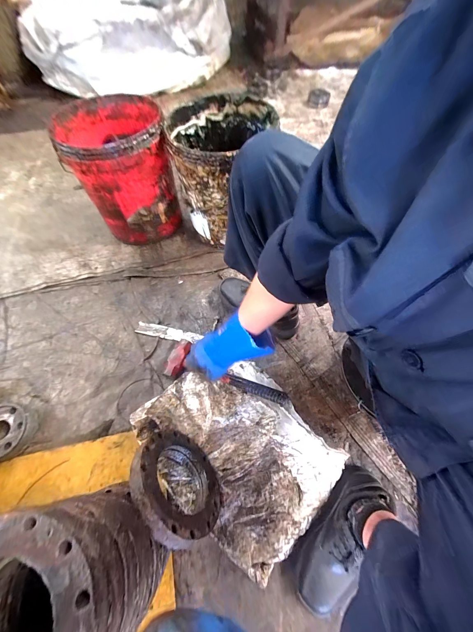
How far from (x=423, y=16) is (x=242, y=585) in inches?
31.54

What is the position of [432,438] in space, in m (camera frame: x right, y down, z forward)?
(0.238, 0.148, 0.308)

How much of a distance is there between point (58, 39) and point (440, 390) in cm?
254.3

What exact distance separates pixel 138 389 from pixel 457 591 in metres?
0.647

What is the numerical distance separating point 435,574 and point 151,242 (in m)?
0.970

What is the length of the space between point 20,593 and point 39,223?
1080mm

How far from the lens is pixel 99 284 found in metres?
0.840

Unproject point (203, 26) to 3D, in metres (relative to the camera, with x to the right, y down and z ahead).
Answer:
(-0.166, -1.448, 1.275)

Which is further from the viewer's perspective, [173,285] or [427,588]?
[173,285]

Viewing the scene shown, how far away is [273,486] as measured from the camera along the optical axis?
0.555 m

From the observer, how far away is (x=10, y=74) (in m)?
1.706

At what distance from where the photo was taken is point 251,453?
588 mm

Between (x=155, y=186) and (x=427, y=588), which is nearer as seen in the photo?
(x=427, y=588)

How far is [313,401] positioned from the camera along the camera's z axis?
66.2 centimetres

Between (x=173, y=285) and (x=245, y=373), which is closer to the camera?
(x=245, y=373)

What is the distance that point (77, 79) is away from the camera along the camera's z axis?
156.0cm

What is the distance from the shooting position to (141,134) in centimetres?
64.0

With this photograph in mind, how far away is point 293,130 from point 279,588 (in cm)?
155.2

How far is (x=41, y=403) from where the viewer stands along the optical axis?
2.183 ft

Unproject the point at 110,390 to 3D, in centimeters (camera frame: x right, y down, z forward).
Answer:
(-33.5, 19.8, 67.7)

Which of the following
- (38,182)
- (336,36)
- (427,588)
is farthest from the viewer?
(336,36)

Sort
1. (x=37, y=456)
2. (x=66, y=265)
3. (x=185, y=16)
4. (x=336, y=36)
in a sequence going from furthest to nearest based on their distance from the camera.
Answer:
(x=336, y=36), (x=185, y=16), (x=66, y=265), (x=37, y=456)

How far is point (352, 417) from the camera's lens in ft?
2.109
